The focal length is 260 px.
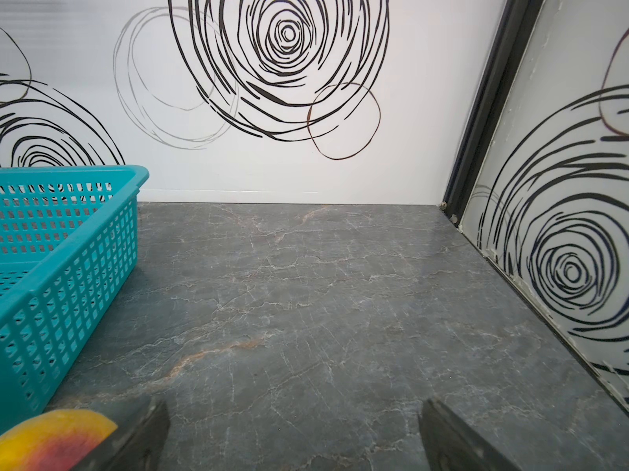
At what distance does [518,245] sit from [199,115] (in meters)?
0.526

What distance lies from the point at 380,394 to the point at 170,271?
25.8 centimetres

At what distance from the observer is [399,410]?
0.201 metres

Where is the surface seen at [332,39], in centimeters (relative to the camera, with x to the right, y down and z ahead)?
(2.6, -27.5, 40.0)

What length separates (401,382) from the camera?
0.219 meters

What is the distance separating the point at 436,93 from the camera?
44.2cm

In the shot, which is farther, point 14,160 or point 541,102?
point 14,160

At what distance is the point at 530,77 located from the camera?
1.240 feet

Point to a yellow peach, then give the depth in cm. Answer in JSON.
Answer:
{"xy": [46, 440], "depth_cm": 11.0}

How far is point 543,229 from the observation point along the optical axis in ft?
1.161

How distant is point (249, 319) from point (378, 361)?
12.4 cm

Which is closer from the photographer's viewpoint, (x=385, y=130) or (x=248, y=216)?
(x=248, y=216)

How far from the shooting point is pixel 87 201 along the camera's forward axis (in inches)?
11.53

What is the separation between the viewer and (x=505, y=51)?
38.8 centimetres

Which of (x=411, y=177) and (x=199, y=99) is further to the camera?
(x=411, y=177)

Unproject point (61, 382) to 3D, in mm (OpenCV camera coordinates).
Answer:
(-203, 109, 195)

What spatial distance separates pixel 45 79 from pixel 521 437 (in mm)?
721

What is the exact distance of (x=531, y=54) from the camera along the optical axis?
376 millimetres
